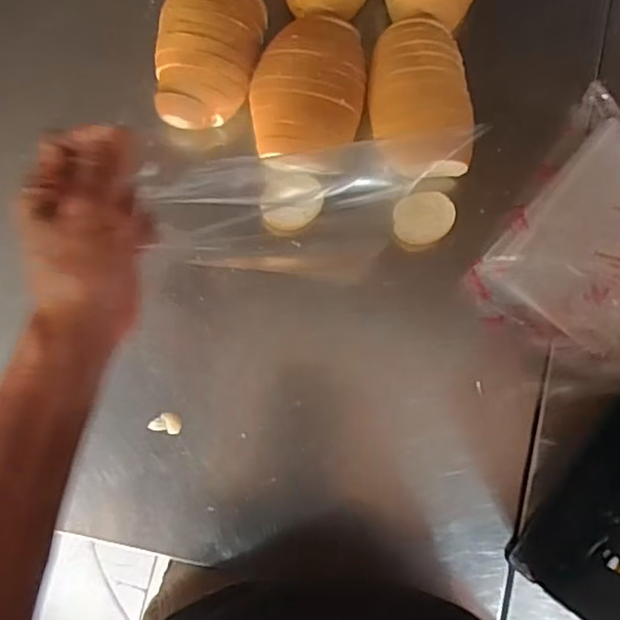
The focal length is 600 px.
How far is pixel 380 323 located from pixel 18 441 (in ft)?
1.075

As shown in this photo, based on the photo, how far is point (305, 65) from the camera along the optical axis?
0.500 metres

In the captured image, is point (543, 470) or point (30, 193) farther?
point (543, 470)

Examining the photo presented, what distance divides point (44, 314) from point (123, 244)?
5.7cm

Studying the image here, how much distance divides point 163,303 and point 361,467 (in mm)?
228

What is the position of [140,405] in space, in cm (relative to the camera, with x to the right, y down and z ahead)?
(-14.8, 8.3, 52.2)

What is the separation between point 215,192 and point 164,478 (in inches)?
10.01

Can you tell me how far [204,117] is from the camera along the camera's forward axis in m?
0.534

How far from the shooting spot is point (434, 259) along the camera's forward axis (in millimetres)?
546

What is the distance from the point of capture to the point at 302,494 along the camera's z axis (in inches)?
20.63

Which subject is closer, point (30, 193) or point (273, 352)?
point (30, 193)

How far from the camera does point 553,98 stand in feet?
1.913

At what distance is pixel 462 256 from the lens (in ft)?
1.774

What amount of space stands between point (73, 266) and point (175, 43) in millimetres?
279

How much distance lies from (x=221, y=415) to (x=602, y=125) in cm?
44.5

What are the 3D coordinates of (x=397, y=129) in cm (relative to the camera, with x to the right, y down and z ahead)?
(7.7, -15.9, 52.7)

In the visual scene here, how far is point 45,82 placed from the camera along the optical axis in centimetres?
55.5

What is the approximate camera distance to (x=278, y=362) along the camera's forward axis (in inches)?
21.29

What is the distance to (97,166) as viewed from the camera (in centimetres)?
33.7

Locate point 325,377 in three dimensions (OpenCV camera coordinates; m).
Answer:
(0.014, 0.061, 0.543)
